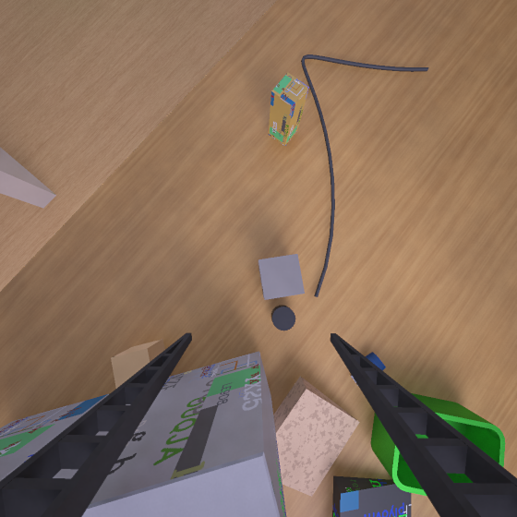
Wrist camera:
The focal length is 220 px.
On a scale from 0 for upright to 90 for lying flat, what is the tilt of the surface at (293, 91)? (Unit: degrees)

90

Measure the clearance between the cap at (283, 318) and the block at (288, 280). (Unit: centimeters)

1.0

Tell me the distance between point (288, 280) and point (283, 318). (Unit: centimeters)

3.9

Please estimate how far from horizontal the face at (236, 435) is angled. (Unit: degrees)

90

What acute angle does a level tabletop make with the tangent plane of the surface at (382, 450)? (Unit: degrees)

90

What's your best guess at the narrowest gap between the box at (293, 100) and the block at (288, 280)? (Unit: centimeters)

12.0

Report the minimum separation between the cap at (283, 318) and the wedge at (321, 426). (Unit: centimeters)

4.8

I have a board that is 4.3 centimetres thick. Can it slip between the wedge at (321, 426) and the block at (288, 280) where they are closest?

Yes

